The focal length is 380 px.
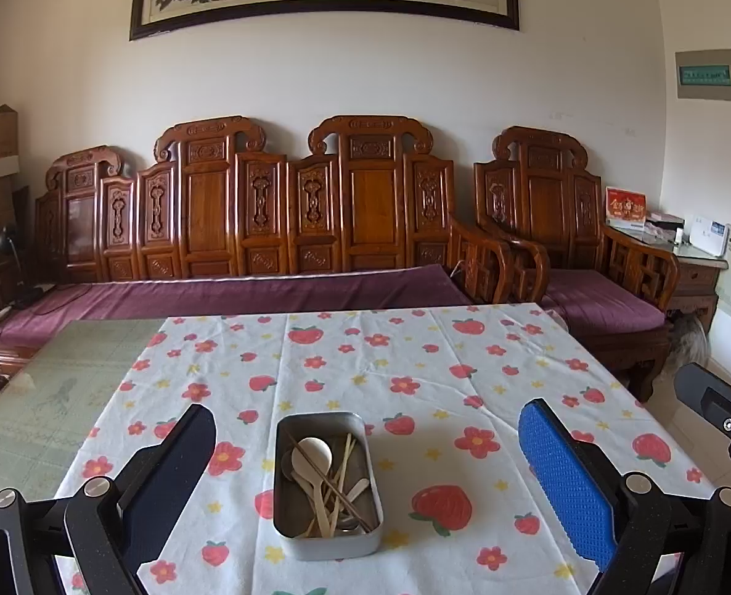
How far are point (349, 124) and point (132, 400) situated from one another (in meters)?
1.304

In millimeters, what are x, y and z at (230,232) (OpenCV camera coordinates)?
(-569, -273, 1509)

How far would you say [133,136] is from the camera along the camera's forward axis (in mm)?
1403

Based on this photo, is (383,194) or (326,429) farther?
(383,194)

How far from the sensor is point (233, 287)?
1.400 metres

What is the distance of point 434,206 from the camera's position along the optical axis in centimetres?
155.9

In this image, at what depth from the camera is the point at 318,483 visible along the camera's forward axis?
44.2 centimetres

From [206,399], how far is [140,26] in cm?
171.7

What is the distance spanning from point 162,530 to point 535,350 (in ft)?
2.708

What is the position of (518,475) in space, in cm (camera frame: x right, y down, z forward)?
(21.8, 25.3, 46.6)

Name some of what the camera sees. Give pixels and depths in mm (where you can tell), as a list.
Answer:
- rectangular metal tin [327,487]: 446 mm
- pale spoon [316,452]: 476 mm
- armchair [566,250]: 1614 mm
- glass-topped table [55,404]
- carved wooden sofa [258,225]: 1517 mm
- tablecloth [431,373]: 708 mm

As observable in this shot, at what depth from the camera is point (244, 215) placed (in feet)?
4.937

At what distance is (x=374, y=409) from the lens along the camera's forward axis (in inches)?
24.18

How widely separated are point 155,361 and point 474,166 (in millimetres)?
1435

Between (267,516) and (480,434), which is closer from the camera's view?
(267,516)

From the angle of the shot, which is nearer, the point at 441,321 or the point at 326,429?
the point at 326,429

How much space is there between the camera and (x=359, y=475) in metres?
0.482

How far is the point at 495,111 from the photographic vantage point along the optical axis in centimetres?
150.5
